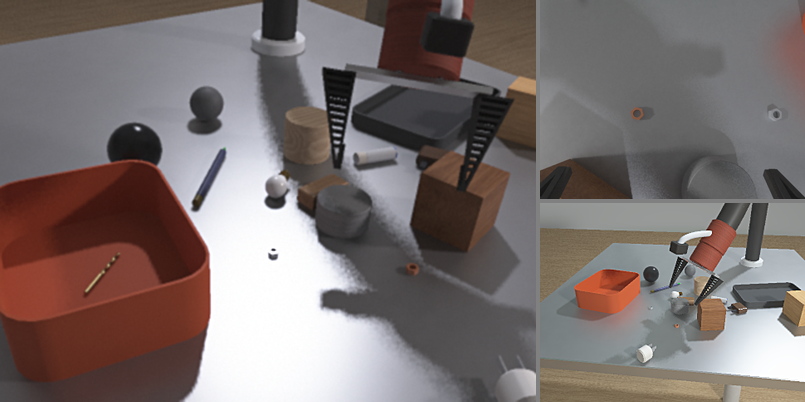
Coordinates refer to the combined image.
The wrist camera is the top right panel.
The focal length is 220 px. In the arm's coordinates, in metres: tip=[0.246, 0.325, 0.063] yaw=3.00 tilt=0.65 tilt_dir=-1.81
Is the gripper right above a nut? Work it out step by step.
Nut: pixel (633, 110)
Where the gripper would land if lowered straight down: (662, 153)
Gap right in the image ≈ -0.024 m
Gap up in the image ≈ 0.035 m
Image right, in the arm's axes = (cos(yaw), sin(yaw)) = (cos(3.00), sin(3.00)) = (-0.990, 0.141)
Image up, in the arm's axes = (-sin(yaw), cos(yaw)) = (-0.141, -0.990)
Move = gap right * image right + gap up * image up = -0.024 * (-0.990, 0.141) + 0.035 * (-0.141, -0.990) = (0.019, -0.038) m
Goal = tip + move = (0.246, 0.325) + (0.019, -0.038) = (0.265, 0.287) m
Distance to move = sqrt(0.019^2 + (-0.038)^2) = 0.042 m
Lined up (within 0.02 m)? 0.042 >= 0.02, so no
